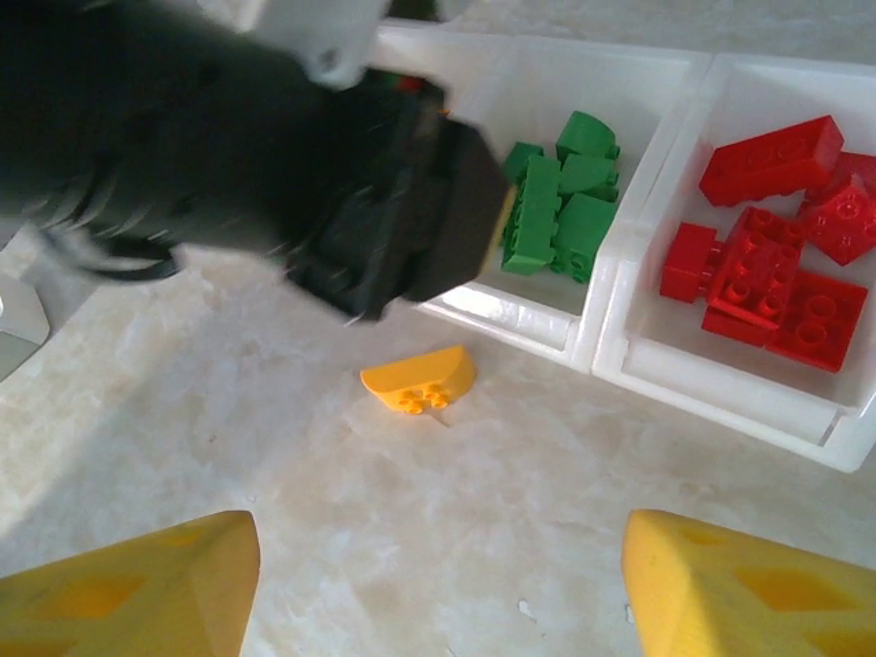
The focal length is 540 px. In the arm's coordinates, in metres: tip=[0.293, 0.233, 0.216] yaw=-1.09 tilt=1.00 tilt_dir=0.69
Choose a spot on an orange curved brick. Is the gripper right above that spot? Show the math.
Orange curved brick: pixel (420, 379)
Where the gripper would land: (566, 603)
Offset right in the image ~ -0.064 m
Offset up in the image ~ 0.115 m
Image right, in the arm's axes = (cos(yaw), sin(yaw)) = (cos(-1.09), sin(-1.09)) = (0.462, -0.887)
Image up, in the arm's axes = (-sin(yaw), cos(yaw)) = (0.887, 0.462)
Move = offset right * image right + offset up * image up = -0.064 * (0.462, -0.887) + 0.115 * (0.887, 0.462) = (0.072, 0.110) m
Target = tip + move = (0.293, 0.233) + (0.072, 0.110) = (0.365, 0.343) m
Length of the move = sqrt(0.072**2 + 0.110**2) = 0.131 m
Lined up (within 0.02 m)? 0.131 >= 0.02, so no
